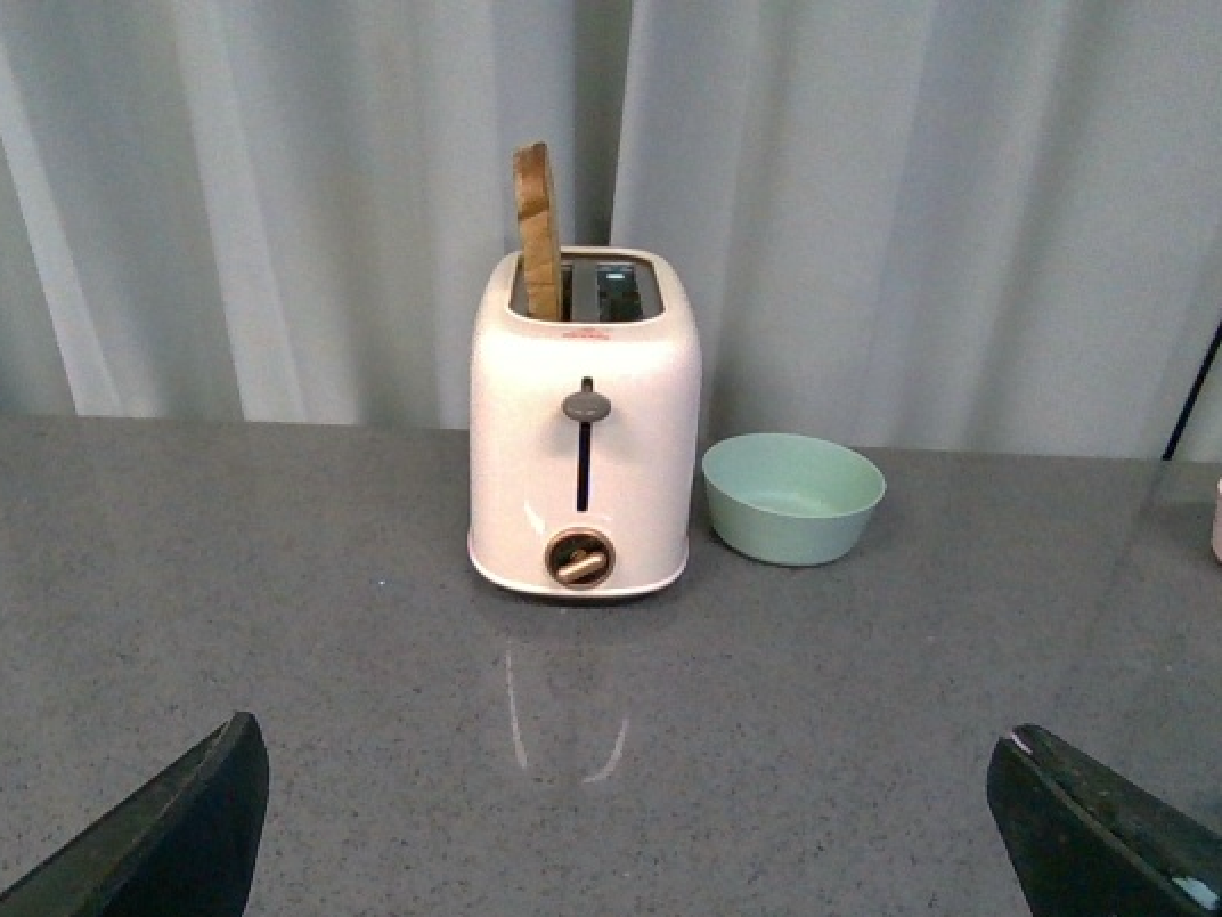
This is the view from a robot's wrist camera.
- Is the cream toaster at (582,400) more than 0.095 meters in width?
Options: No | Yes
- Yes
- The cream toaster at (582,400) — depth?
Options: 0.45 meters | 0.23 meters
- 0.45 meters
- I want to know how far the mint-green bowl at (805,523) is from the camera.
Options: 0.56 meters | 0.98 meters
- 0.56 meters
